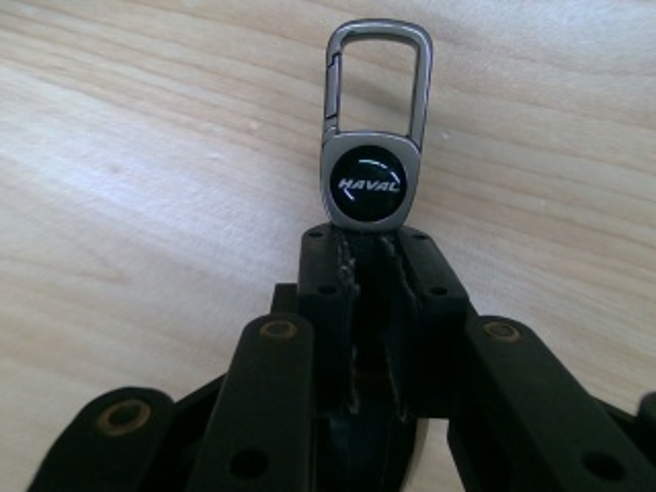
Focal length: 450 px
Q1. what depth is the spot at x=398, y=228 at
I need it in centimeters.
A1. 9.3

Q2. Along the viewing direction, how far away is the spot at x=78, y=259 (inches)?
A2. 5.4

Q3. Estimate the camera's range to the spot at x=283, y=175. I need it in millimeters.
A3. 126

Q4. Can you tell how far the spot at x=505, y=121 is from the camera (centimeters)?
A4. 11.9

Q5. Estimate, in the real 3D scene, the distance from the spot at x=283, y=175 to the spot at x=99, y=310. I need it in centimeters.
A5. 7.4

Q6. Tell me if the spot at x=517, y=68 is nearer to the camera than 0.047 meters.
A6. Nope.

